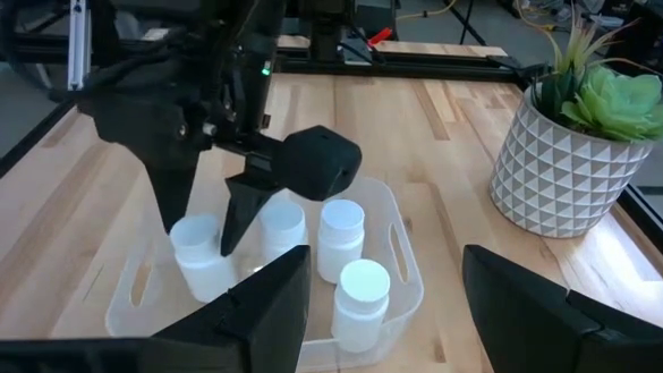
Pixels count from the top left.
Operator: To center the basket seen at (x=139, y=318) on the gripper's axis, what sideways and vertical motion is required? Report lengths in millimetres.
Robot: 192 left; 139 down
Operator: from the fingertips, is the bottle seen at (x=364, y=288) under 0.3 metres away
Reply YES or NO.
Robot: YES
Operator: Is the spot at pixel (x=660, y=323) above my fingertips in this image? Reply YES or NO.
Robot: NO
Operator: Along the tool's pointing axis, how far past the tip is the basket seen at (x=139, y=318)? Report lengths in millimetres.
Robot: 152
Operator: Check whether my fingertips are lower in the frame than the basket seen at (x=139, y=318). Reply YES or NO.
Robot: NO
